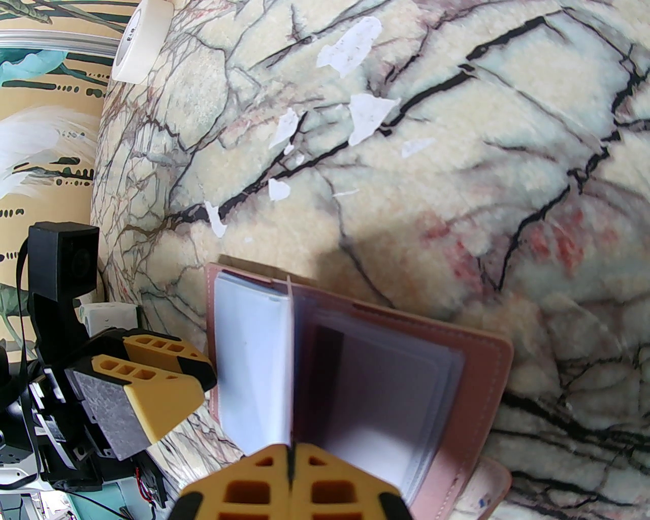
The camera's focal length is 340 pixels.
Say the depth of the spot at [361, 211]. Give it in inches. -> It's 5 in away.
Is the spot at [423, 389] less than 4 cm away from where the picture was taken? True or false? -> false
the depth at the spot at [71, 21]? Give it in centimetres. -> Looks like 44 cm.
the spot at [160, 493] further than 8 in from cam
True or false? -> true
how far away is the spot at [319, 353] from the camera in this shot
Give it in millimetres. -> The depth is 130 mm.
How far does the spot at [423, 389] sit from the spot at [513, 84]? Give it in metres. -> About 0.10 m apart.
